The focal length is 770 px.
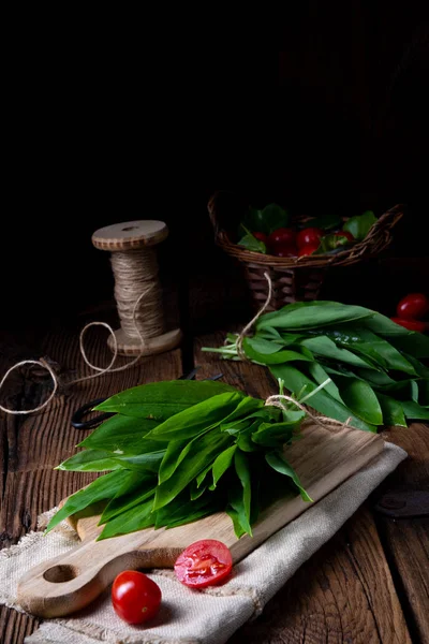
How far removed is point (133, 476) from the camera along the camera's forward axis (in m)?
1.37

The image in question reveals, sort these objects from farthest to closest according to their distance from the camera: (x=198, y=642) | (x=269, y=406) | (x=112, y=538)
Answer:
1. (x=269, y=406)
2. (x=112, y=538)
3. (x=198, y=642)

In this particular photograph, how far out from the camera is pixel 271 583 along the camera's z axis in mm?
1178

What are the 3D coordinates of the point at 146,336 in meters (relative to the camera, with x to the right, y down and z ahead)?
(-0.21, 0.04, 2.36)

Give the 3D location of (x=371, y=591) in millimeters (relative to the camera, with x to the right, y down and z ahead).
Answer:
(248, 425, 1208)

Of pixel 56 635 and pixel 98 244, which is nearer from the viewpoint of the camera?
pixel 56 635

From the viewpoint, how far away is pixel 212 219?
8.12 ft

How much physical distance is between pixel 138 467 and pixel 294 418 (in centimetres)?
34

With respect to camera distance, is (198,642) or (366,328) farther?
(366,328)

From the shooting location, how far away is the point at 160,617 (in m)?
1.12

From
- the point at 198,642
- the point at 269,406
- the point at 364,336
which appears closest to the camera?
the point at 198,642

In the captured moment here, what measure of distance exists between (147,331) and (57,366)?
30 cm

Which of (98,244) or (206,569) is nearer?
(206,569)

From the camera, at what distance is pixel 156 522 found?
1.30m

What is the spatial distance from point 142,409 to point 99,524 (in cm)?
27

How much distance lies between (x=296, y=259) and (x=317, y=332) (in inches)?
11.5

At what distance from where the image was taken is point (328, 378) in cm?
177

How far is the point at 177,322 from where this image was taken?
8.41 feet

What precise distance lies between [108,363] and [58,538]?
976 millimetres

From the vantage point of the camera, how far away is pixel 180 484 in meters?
1.32

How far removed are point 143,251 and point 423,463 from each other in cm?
105

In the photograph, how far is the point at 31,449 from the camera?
1762 mm

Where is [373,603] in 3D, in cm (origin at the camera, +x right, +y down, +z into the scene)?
(25, 43, 118)
